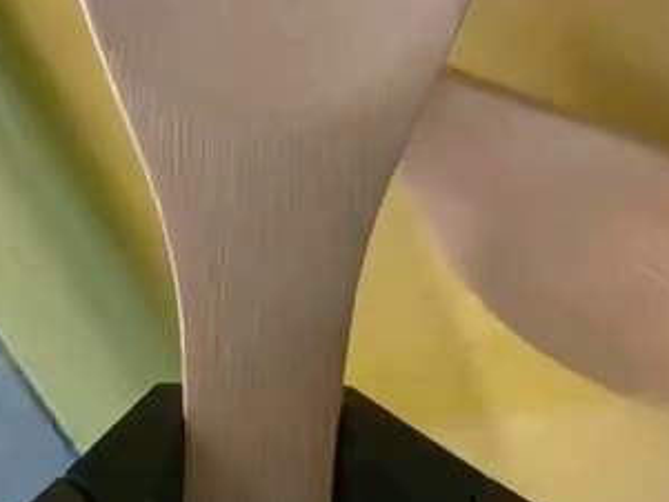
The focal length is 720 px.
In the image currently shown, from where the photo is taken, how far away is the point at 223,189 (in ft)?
0.286

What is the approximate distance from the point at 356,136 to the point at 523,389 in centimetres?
14.9

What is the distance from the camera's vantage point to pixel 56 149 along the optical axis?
20.8cm

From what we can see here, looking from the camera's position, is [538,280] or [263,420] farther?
[538,280]

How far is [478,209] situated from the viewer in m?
0.166

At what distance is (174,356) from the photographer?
0.227m

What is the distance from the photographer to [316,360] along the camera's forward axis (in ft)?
0.289

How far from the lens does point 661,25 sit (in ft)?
0.536

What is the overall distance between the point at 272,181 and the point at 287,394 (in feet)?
0.085

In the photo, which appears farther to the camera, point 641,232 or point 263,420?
point 641,232

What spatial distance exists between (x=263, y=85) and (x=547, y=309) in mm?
120

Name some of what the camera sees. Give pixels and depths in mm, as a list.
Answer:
- wooden spatula (265, 158): 88 mm

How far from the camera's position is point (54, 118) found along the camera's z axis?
208mm

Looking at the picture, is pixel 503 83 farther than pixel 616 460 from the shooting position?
No

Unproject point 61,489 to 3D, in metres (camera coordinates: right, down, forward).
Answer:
(-0.027, 0.023, 0.066)

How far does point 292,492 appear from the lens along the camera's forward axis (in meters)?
0.087

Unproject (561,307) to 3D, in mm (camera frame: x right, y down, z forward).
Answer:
(53, 14, 185)

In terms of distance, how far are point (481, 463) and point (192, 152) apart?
0.182 m
